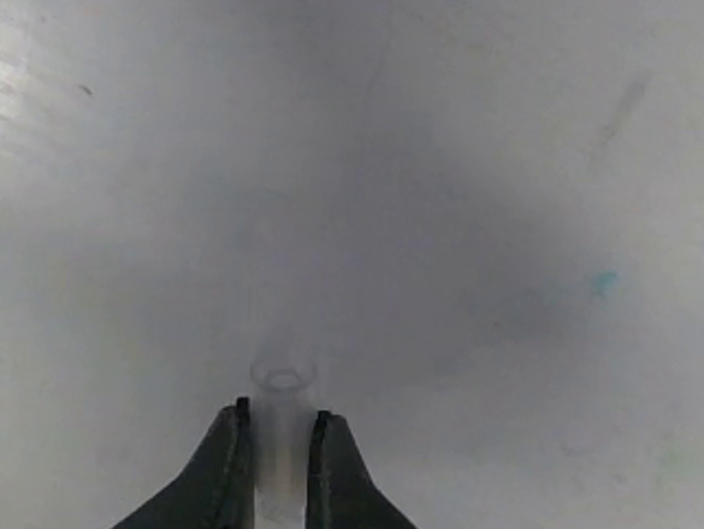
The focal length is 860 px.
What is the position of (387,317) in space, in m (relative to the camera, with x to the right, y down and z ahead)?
(0.006, 0.010, 0.160)

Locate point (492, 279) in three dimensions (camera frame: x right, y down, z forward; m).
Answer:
(0.026, 0.003, 0.161)

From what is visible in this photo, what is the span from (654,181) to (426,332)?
0.050 m

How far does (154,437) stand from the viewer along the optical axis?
0.534ft

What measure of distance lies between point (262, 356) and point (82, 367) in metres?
0.033

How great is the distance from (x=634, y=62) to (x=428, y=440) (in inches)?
3.23

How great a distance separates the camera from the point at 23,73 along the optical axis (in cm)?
12.8

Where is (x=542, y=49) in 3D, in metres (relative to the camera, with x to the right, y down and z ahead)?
(0.031, -0.035, 0.142)

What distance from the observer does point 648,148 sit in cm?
15.5

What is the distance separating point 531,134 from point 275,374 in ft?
0.207

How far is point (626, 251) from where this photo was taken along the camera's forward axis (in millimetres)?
164

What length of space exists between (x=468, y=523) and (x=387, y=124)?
96mm

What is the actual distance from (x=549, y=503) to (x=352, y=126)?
0.102 metres

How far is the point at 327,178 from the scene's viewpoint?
145mm

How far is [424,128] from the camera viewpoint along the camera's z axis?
14.5cm

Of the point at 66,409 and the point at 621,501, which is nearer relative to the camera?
the point at 66,409

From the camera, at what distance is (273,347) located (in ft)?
0.520

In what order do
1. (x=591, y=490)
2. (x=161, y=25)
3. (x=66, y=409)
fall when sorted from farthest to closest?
(x=591, y=490), (x=66, y=409), (x=161, y=25)

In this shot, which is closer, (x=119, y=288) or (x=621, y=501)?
(x=119, y=288)

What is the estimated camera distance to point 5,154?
0.434ft

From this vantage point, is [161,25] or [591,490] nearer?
[161,25]

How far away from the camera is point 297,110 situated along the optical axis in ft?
0.455

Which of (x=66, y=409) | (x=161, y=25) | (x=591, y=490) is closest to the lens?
(x=161, y=25)
